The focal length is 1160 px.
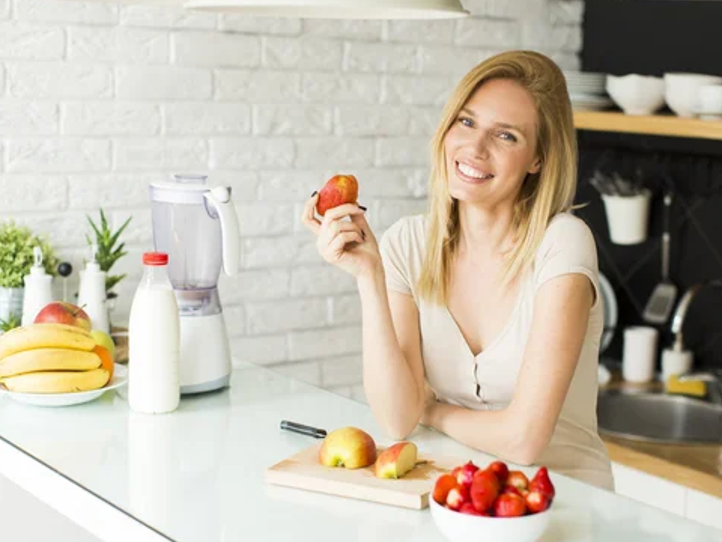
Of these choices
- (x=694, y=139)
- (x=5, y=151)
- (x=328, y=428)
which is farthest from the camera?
(x=694, y=139)

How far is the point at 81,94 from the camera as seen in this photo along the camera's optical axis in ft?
8.96

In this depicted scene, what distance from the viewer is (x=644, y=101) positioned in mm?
3258

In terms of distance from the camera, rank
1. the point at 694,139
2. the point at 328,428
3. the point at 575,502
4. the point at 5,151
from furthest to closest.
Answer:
the point at 694,139, the point at 5,151, the point at 328,428, the point at 575,502

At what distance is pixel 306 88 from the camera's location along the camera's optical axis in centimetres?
310

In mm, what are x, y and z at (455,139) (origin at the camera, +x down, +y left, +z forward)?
(-249, -178, 2185)

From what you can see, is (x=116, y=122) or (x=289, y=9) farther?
(x=116, y=122)

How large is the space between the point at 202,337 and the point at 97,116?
80 centimetres

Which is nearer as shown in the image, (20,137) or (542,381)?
(542,381)

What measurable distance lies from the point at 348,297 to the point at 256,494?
1.63 meters

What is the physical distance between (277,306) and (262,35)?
722 mm

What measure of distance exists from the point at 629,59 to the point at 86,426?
2.21 m

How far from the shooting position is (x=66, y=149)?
2732 millimetres

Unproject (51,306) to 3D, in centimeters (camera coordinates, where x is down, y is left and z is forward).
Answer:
(7, 61, 228)

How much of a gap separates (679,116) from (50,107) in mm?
1674

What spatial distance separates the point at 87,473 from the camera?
1.78 m

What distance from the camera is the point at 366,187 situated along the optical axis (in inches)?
129

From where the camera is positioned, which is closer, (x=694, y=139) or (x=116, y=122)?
(x=116, y=122)

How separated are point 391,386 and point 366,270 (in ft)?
0.68

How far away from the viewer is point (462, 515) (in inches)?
55.7

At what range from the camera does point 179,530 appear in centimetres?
155

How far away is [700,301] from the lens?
11.2 ft

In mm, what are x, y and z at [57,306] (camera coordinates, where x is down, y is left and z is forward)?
(69, 593, 2277)
